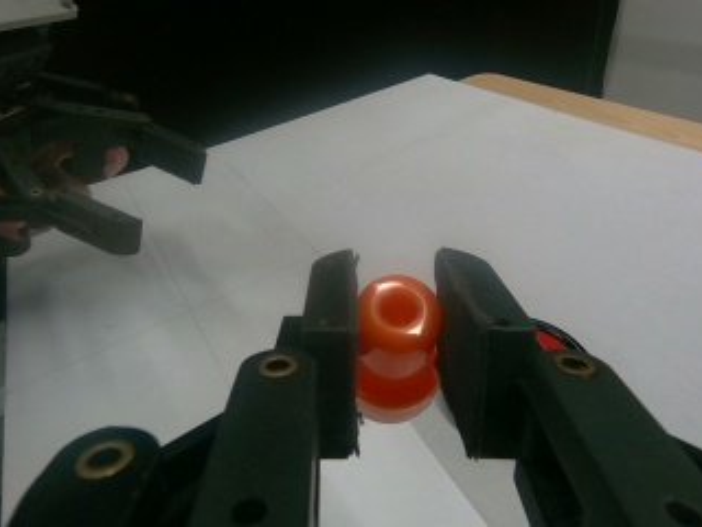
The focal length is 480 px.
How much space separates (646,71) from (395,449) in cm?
170.6

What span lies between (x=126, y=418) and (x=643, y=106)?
1.77 m

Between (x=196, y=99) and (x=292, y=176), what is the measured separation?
1.061 feet

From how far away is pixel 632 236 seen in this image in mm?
302

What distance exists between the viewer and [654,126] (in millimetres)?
453

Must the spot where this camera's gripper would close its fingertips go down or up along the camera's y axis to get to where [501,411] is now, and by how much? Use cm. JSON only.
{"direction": "down", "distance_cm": 1.8}

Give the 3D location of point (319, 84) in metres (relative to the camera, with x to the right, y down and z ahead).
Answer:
(-0.051, -0.287, 0.765)

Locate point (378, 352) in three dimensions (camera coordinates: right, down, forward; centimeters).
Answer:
(0.5, 1.7, 9.3)

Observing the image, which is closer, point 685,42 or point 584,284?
point 584,284

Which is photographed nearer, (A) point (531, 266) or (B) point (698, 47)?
(A) point (531, 266)

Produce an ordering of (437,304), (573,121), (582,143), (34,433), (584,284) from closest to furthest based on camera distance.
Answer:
(437,304) < (34,433) < (584,284) < (582,143) < (573,121)

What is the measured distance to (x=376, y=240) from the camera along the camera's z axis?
0.34 meters

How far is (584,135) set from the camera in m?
0.42

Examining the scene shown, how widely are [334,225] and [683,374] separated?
0.760 ft

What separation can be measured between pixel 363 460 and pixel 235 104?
0.61m

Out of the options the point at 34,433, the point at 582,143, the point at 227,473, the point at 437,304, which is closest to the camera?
the point at 227,473

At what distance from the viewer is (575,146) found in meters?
0.41

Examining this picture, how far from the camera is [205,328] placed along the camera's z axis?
0.941 ft

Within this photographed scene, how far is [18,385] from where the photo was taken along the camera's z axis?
270mm

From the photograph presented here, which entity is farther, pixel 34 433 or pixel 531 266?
pixel 531 266

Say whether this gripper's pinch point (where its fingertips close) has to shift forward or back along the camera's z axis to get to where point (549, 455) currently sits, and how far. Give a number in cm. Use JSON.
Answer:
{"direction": "back", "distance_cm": 4.6}

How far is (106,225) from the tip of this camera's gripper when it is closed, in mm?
168

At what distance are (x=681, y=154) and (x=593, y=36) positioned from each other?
0.99 metres

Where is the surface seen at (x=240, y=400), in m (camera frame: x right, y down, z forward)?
(-0.015, 0.018, 0.063)

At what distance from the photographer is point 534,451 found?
0.07 meters

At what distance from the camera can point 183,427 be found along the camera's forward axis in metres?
0.23

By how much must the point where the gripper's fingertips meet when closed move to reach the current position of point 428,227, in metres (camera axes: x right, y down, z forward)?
(0.046, -0.032, 0.228)
